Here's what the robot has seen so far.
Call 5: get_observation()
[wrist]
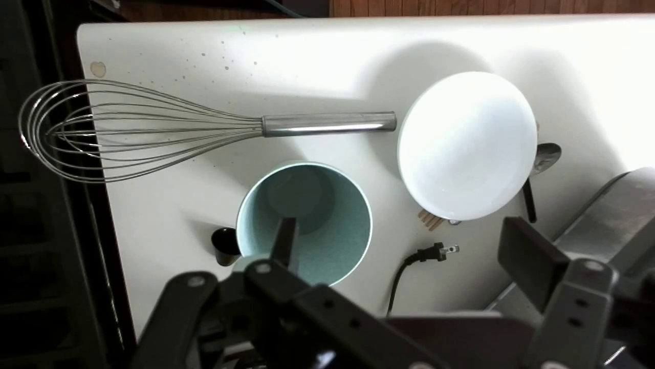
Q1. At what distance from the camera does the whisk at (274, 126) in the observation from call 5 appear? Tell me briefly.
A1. Roughly 32.2 centimetres from the viewpoint.

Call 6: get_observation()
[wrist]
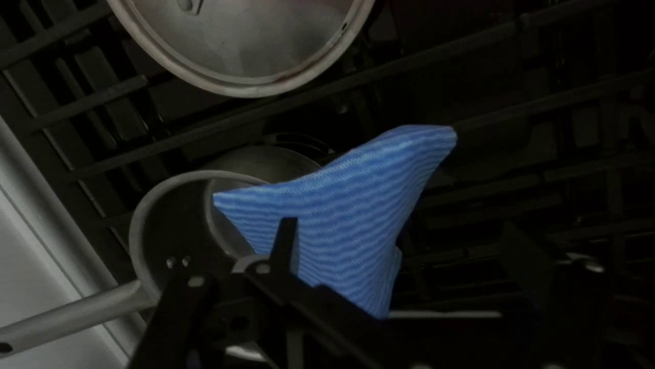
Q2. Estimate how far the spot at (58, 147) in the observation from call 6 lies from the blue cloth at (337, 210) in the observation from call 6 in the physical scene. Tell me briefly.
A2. Roughly 29.3 centimetres.

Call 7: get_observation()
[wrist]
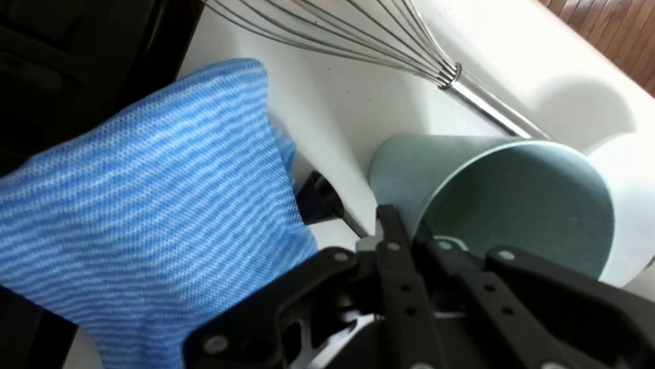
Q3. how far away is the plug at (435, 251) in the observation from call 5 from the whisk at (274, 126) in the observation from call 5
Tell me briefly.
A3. Roughly 21.3 centimetres.

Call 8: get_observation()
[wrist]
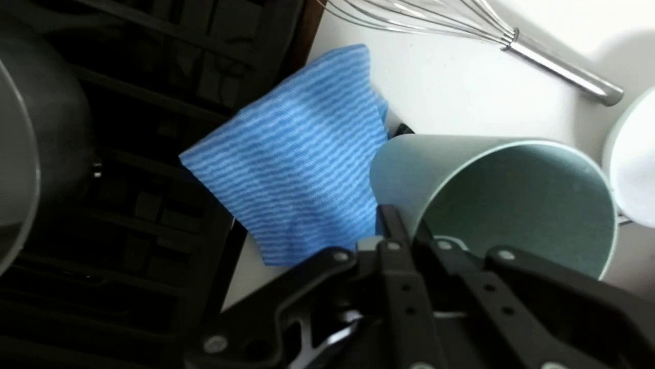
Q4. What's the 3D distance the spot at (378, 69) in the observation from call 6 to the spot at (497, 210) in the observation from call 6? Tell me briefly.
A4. Somewhere around 15.0 centimetres.

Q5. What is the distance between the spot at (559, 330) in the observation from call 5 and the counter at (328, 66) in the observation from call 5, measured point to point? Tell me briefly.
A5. approx 30.4 centimetres

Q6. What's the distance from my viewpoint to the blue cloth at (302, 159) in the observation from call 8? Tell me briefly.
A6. 27.1 centimetres or so.

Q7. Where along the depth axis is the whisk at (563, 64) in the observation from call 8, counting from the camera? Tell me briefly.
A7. Approximately 31.1 centimetres.

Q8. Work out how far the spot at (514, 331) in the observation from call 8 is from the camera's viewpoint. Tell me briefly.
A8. Estimated at 8.0 centimetres.

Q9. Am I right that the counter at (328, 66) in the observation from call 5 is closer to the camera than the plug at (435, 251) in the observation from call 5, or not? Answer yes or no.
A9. Yes

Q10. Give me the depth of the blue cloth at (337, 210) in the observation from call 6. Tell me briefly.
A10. The camera is 20.2 centimetres from the blue cloth at (337, 210) in the observation from call 6.

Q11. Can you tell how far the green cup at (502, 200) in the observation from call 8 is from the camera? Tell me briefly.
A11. Close to 20.5 centimetres.

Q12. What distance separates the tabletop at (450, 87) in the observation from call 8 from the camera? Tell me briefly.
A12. Roughly 32.8 centimetres.

